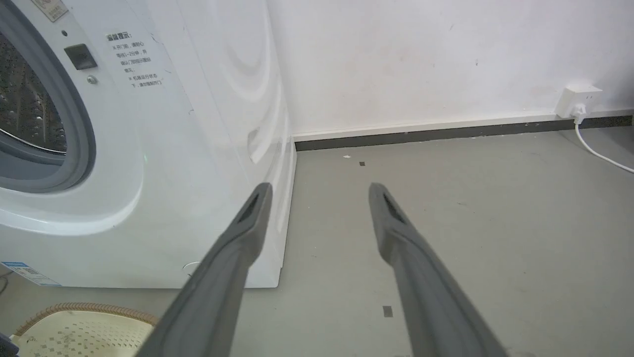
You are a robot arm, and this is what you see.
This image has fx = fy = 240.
**Question:** Pick the farther one: the point at [238, 22] or the point at [341, 307].
**Answer:** the point at [341, 307]

**Question:** Is the point at [332, 195] nearer the camera than the point at [54, 154], or is it the reverse?
**Answer:** The point at [54, 154] is closer.

**Question:** Can you tell how far the point at [158, 274] is from the camera? No need to be exact.
**Answer:** That's 0.47m.

**Question:** Range to the point at [363, 14]? No need to be exact.
**Answer:** The camera is 0.62m from the point at [363, 14].

**Question:** Tell me the distance between the camera and the point at [482, 246]. No need to be exact.
**Answer:** Estimated at 0.54m.

**Question:** how far away is the point at [482, 246] from the point at [238, 22]
No need to be exact.
**Answer:** About 0.66m, straight-line.

